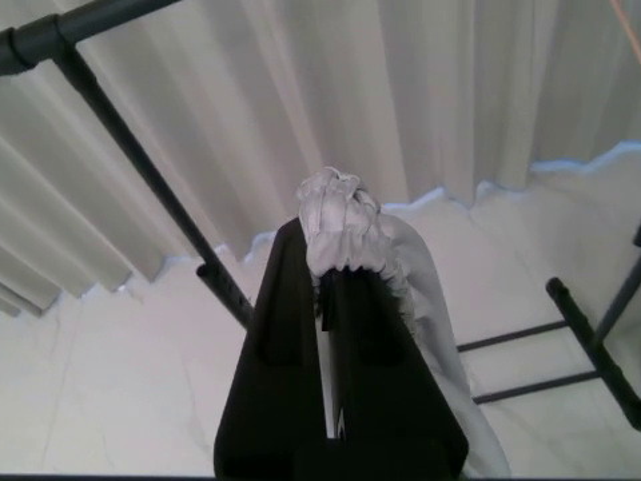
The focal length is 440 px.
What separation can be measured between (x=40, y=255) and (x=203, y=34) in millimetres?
1033

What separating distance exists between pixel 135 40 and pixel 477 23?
2.689 feet

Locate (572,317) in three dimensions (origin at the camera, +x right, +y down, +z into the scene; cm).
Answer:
(65.7, 20.2, 120.7)

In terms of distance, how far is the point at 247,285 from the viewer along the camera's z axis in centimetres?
152.9

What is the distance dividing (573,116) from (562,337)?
65.1 centimetres

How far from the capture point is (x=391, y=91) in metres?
1.208

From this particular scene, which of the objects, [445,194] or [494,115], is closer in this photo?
[494,115]

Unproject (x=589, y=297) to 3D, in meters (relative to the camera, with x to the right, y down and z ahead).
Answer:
(0.732, 0.156, 1.263)

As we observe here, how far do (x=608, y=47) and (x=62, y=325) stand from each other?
1.983 meters

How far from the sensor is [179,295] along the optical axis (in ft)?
5.160

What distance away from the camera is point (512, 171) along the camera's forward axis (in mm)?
1458

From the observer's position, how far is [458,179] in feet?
4.811

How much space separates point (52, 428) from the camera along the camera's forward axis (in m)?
1.367

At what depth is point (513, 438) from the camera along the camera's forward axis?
110.1 centimetres

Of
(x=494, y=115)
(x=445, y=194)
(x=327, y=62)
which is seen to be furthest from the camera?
(x=445, y=194)

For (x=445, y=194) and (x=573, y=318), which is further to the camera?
(x=445, y=194)

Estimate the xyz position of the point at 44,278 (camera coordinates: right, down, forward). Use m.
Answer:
(-1.063, 0.147, 1.565)

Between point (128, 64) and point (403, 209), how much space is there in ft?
3.246

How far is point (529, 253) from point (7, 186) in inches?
63.28

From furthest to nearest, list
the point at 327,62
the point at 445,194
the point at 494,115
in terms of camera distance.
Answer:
the point at 445,194 > the point at 494,115 > the point at 327,62

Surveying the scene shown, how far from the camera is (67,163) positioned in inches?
48.78

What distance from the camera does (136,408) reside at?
1.349 metres
